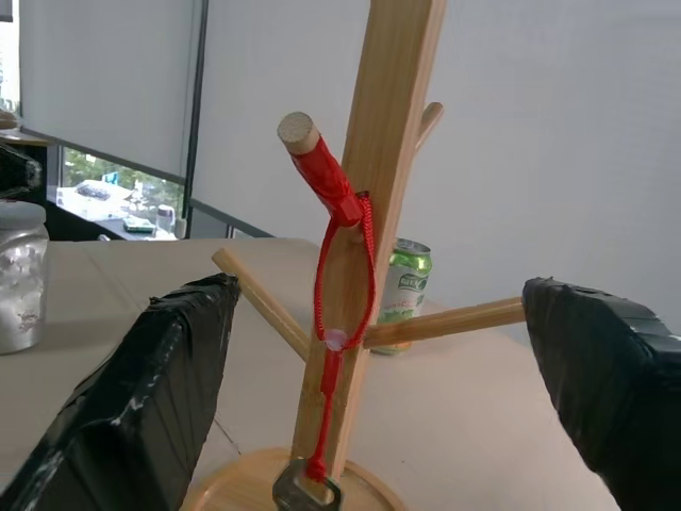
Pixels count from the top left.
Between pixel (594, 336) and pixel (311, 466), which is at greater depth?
pixel (311, 466)
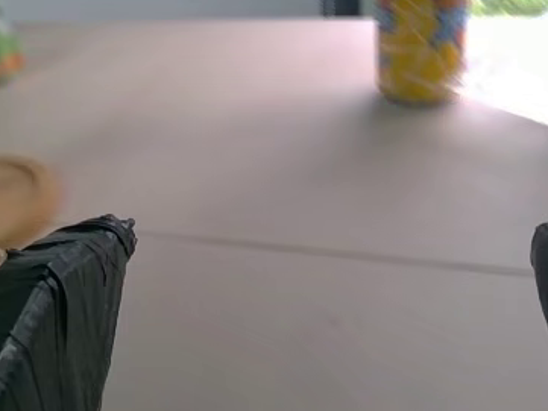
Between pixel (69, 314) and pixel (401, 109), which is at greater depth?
pixel (401, 109)
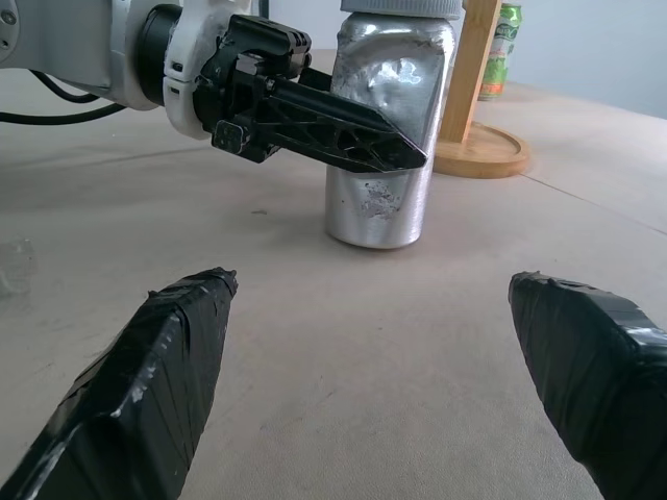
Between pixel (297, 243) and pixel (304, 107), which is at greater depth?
pixel (297, 243)
